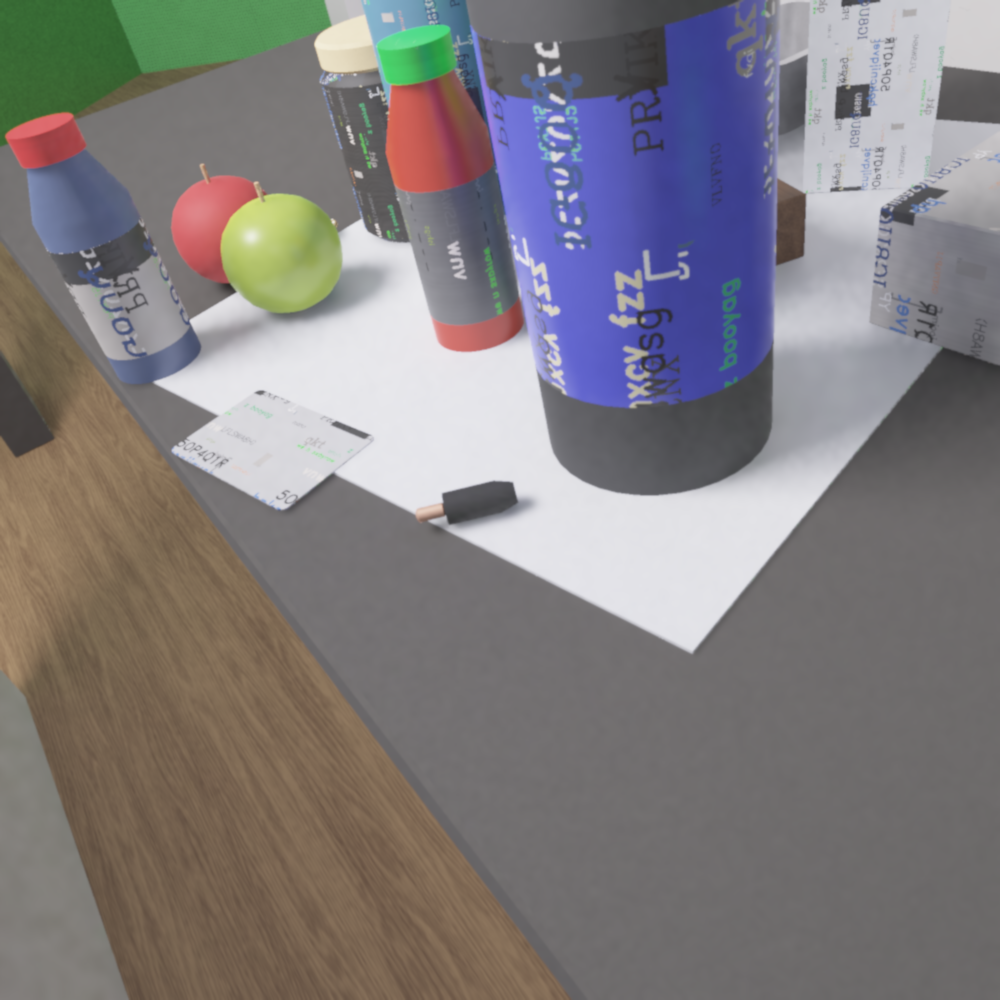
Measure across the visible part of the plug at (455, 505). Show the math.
True size ≈ 3.8 cm
Edge pixels: (416, 515), (515, 492)
Apparent size = sqrt((515 - 416)^2 + (515 - 492)^2) = 102 px
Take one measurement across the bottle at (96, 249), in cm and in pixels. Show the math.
True size ≈ 4.5 cm
Edge pixels: (58, 269), (144, 226)
Apparent size = sqrt((144 - 58)^2 + (269 - 226)^2) = 96 px
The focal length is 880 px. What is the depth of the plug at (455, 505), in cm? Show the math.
Depth = focal length * true size / apparent size = 880 * 3.8 / 102 = 32.8 cm
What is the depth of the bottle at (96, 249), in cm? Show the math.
Depth = focal length * true size / apparent size = 880 * 4.5 / 96 = 41.2 cm
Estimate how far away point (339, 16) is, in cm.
165.6
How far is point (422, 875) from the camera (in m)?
0.92
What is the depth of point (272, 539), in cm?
34.5
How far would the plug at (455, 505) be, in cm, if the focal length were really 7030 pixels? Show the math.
Depth = focal length * true size / apparent size = 7030 * 3.8 / 102 = 261.9 cm
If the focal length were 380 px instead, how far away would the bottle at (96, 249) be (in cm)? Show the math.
Depth = focal length * true size / apparent size = 380 * 4.5 / 96 = 17.8 cm
